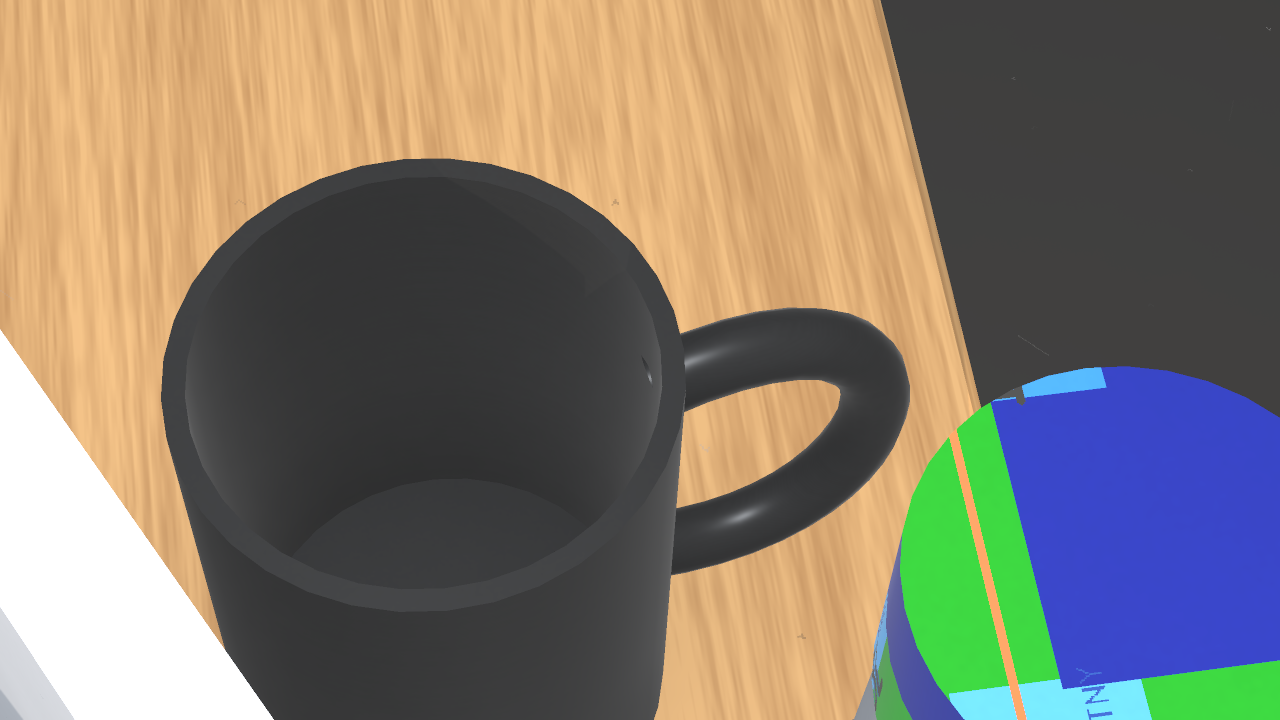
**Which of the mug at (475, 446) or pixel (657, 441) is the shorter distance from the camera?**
Pixel (657, 441)

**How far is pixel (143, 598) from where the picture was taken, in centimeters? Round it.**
Approx. 22 centimetres

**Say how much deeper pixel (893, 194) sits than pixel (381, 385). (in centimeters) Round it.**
Approx. 6 centimetres

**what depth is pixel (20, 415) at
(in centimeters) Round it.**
Approx. 23 centimetres

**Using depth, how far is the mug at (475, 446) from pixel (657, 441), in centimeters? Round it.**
Approx. 9 centimetres

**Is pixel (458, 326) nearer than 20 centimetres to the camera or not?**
No

